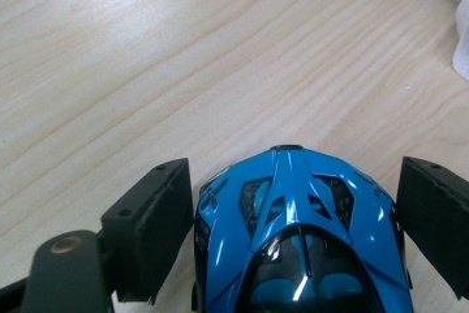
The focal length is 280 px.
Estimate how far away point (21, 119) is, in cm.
11.5
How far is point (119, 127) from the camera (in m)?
0.118
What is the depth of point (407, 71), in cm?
14.4
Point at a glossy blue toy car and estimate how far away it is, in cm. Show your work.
Position in the image: (298, 234)
Edge pixels: (194, 228), (399, 228)
Size in pixels = 399 - 194 = 205 px
True size ≈ 6.0 cm
Distance = focal length · true size / size in pixels = 280 · 6.0 / 205 = 8.2 cm
